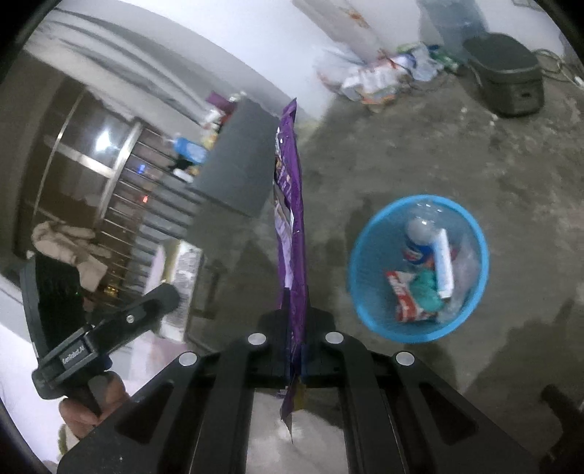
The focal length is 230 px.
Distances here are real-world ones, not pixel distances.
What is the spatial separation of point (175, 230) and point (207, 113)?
61.18 inches

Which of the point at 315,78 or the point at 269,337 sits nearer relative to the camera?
the point at 269,337

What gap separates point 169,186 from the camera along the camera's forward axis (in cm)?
209.3

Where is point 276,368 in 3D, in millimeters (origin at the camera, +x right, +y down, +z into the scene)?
(-7, 45, 71)

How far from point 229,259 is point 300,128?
884mm

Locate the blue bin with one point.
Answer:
(471, 218)

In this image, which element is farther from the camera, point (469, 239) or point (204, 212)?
point (204, 212)

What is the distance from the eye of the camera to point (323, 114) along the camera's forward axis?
1.114 meters

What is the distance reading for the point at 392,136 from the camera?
70.7 cm

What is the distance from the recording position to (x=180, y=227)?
231.2 centimetres

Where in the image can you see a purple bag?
(289, 233)

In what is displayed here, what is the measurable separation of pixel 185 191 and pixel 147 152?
2.070 feet

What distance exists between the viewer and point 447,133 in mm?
539

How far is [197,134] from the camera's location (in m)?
1.146

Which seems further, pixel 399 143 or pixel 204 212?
pixel 204 212

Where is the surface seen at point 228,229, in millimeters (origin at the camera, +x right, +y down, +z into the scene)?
(-458, -86, 1449)

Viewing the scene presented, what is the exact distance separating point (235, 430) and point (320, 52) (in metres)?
1.381

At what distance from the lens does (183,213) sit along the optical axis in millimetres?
2279

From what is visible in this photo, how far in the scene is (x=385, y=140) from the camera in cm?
72.5
